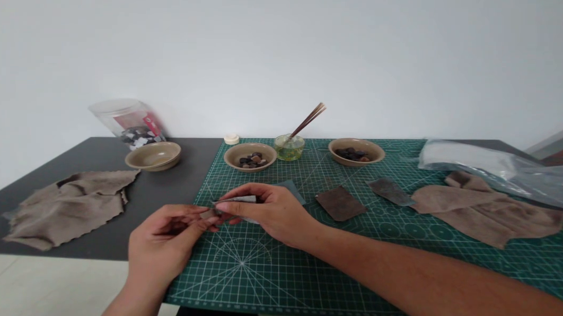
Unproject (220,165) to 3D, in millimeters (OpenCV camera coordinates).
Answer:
(-147, 23, 379)

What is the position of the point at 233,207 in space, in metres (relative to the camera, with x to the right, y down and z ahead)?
(-0.060, 0.081, 0.190)

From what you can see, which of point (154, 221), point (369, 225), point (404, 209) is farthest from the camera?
point (404, 209)

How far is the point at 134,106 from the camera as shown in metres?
0.350

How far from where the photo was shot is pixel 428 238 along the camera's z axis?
26.2 centimetres

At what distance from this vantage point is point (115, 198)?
27.0 centimetres

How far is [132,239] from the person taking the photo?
6.11 inches

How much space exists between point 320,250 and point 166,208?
18.5 cm

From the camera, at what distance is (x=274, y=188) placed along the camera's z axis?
217 millimetres

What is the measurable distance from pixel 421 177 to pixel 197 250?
0.459 meters

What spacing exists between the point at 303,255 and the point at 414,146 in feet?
1.524

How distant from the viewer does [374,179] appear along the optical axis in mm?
365

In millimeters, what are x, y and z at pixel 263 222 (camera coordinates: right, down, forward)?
(-22, 101, 186)

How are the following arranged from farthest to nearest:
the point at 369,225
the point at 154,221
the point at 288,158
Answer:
1. the point at 288,158
2. the point at 369,225
3. the point at 154,221

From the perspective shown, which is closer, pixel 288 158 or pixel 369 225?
pixel 369 225

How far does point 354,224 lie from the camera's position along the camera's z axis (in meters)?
0.271

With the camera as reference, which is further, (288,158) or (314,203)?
(288,158)

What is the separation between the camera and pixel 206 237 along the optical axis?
0.233 metres

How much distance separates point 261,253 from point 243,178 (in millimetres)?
183

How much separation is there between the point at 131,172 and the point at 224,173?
21.8cm

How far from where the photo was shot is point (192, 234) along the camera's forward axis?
17.8 centimetres

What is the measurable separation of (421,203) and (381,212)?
66 mm

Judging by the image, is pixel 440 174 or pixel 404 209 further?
pixel 440 174
